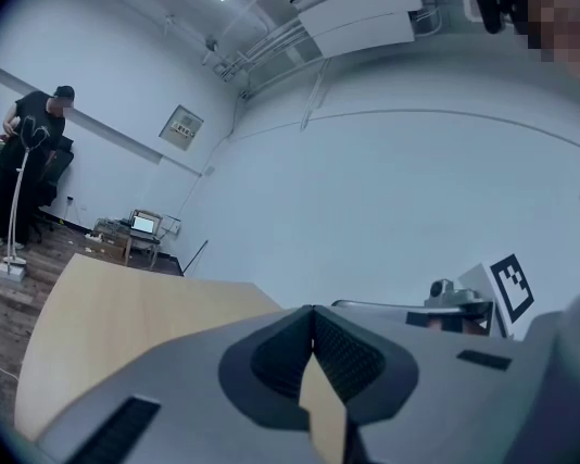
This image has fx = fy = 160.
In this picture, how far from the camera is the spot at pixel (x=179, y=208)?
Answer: About 232.4 cm.
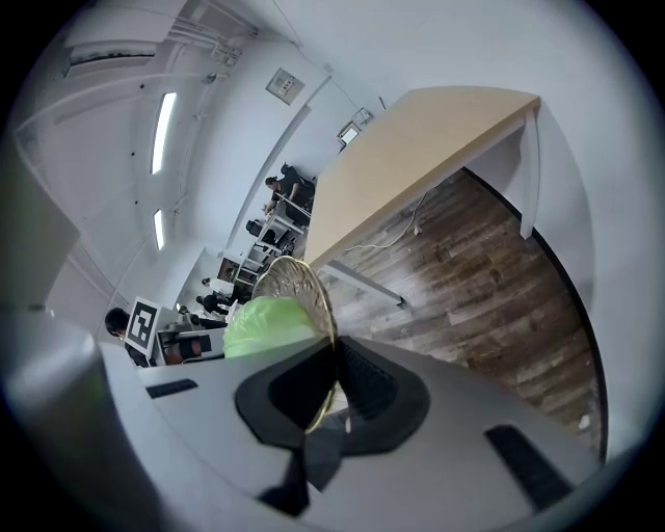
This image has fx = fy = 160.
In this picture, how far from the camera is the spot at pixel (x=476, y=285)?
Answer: About 69.9 cm.
